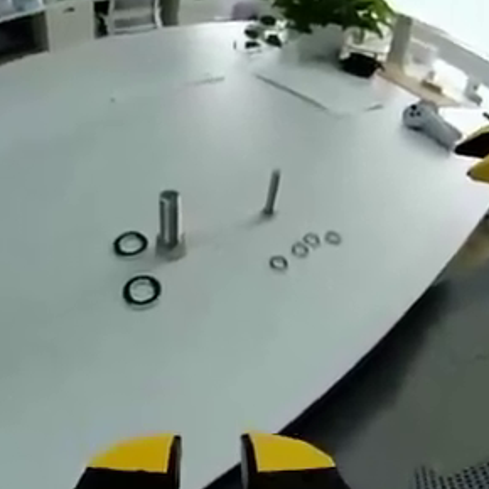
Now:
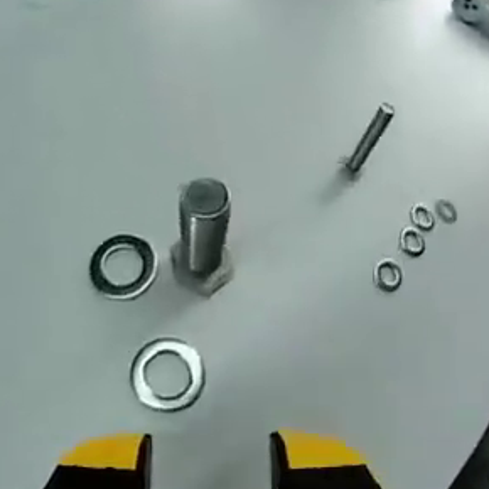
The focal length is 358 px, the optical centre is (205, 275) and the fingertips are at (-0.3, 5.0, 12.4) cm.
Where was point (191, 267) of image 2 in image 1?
[164, 241]
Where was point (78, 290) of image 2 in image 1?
[100, 252]
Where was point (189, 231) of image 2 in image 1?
[163, 218]
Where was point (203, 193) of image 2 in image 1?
[168, 193]
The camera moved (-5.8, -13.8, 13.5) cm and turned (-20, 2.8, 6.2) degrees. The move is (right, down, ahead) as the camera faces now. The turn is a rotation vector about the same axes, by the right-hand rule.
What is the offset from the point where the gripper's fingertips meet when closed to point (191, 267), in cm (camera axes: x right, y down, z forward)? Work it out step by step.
Same point in image 1: (164, 241)
Lens distortion: small
Corrected for the turn = (164, 241) rotated by (20, -2.8, -6.2) degrees = (130, 111)
Shift in y = 111 - 267 = -156 px
Pixels from centre = 111 - 275 = -164 px
Depth = (focal length * move down - pixels from centre * move ahead) / shift = (358 * (-13.8) - (-164) * 13.5) / (-156) = (-4940.4 - (-2214)) / (-156) = -2726.4 / (-156) = 17.5 cm
Right of the camera = (x - centre x) * depth / focal length = (191 - 205) * 17.5 / 358 = -0.7 cm
Down from the camera = (y - centre y) * depth / focal length = (267 - 275) * 17.5 / 358 = -0.4 cm
From the fingertips = (right, down, depth) - fingertips = (-0.7, -0.4, 17.5) - (-0.3, 5.0, 12.4) = (-0.4, -5.4, 5.1) cm
Would the fingertips close on that exact spot? no
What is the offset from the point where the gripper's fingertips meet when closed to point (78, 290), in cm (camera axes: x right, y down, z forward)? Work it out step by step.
Same point in image 1: (100, 252)
Lens distortion: small
Corrected for the turn = (100, 252) rotated by (20, -2.8, -6.2) degrees = (61, 131)
Shift in y = 131 - 290 = -159 px
Pixels from centre = 131 - 275 = -144 px
Depth = (focal length * move down - pixels from centre * move ahead) / shift = (358 * (-13.8) - (-144) * 13.5) / (-159) = (-4940.4 - (-1944)) / (-159) = -2996.4 / (-159) = 18.8 cm
Right of the camera ~ -7.0 cm
Down from the camera ~ 0.9 cm
From the fingertips = (right, down, depth) - fingertips = (-7.0, 0.9, 18.8) - (-0.3, 5.0, 12.4) = (-6.7, -4.1, 6.4) cm
Would the fingertips close on that exact spot? no
